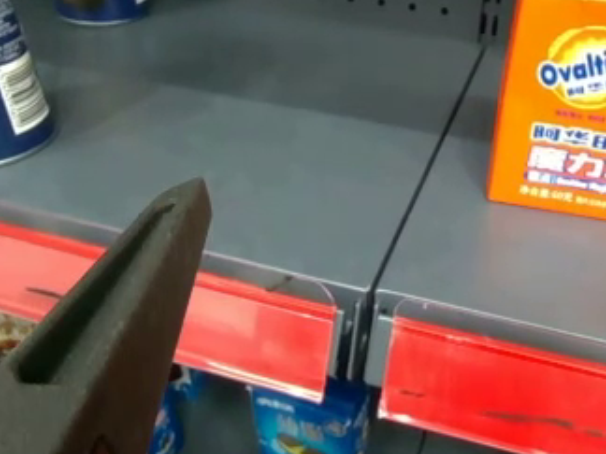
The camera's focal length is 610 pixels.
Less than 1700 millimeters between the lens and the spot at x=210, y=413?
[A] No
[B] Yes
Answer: [B] Yes
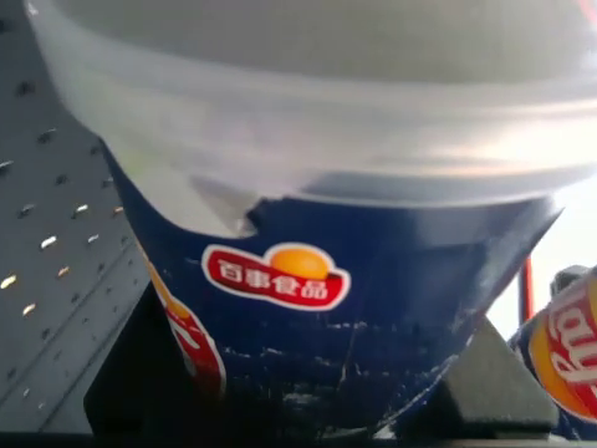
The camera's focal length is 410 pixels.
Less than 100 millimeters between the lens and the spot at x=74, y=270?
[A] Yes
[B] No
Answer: [B] No
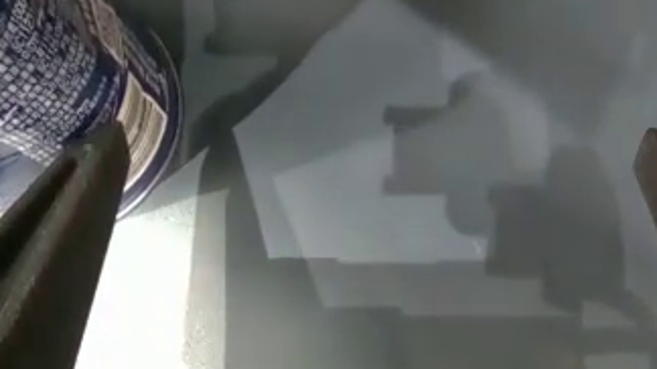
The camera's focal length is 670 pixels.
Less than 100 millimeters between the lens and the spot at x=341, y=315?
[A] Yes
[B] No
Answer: [B] No
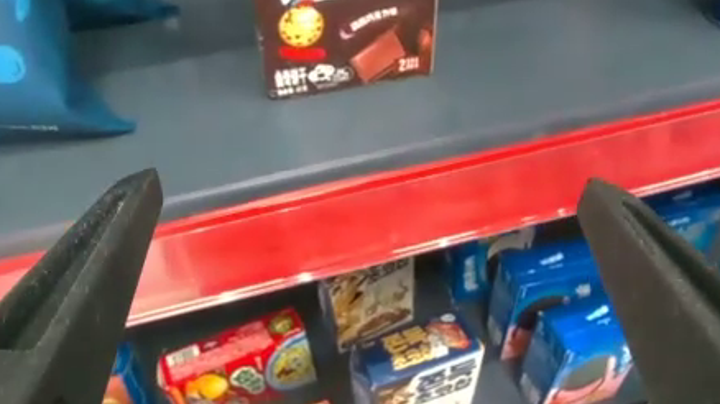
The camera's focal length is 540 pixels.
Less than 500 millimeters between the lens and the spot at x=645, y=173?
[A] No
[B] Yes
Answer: [B] Yes
